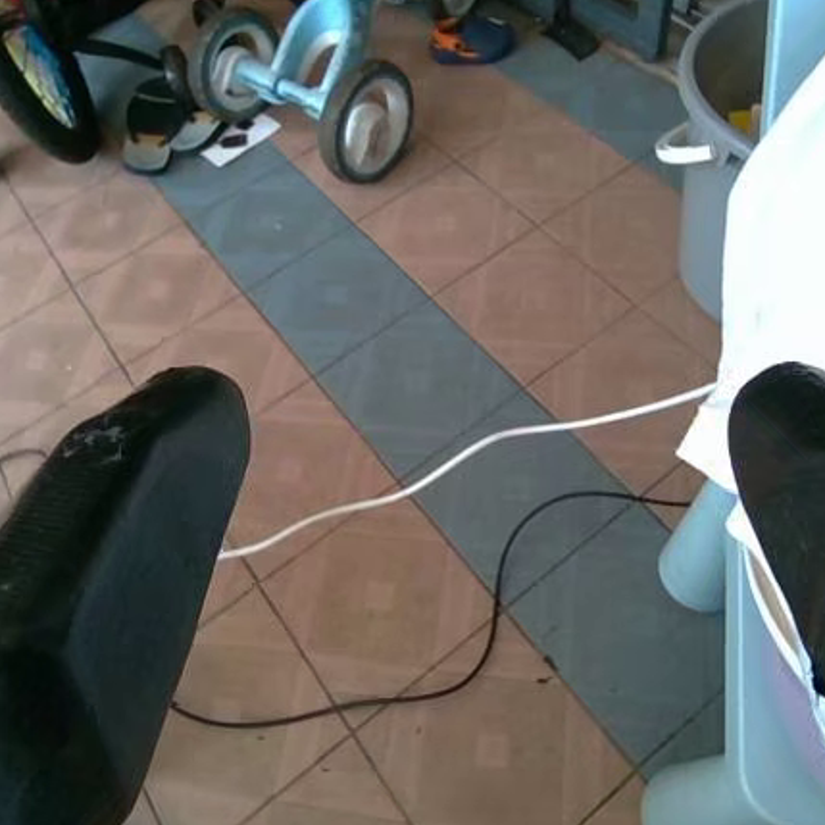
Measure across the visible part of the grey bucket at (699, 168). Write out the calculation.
True size ≈ 30.9 cm
Endpoints: (680, 271), (732, 3)
Size in the image = √((732 - 680)² + (271 - 3)²) = 273 px
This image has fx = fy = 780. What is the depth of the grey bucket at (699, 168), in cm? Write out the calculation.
Distance = focal length · true size / size in the image = 780 · 30.9 / 273 = 88.3 cm
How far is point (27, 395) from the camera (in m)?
1.022
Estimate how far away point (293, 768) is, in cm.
74.2
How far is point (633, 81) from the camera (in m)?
1.195
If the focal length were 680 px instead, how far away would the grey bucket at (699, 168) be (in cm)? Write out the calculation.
Distance = focal length · true size / size in the image = 680 · 30.9 / 273 = 77.0 cm
